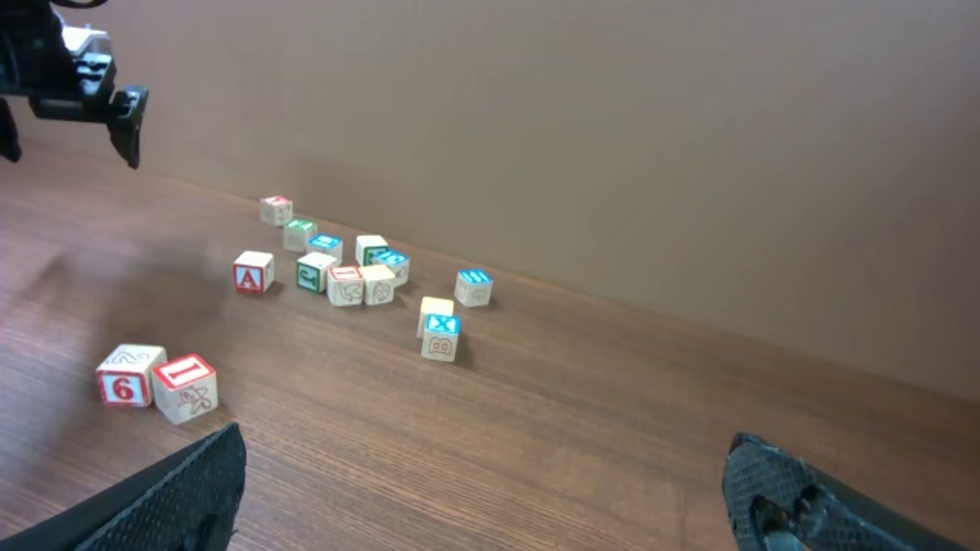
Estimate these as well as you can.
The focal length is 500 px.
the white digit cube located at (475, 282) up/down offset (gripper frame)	down 0.16 metres
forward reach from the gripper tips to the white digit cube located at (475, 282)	0.42 metres
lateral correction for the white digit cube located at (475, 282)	left
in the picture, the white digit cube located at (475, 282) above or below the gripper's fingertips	above
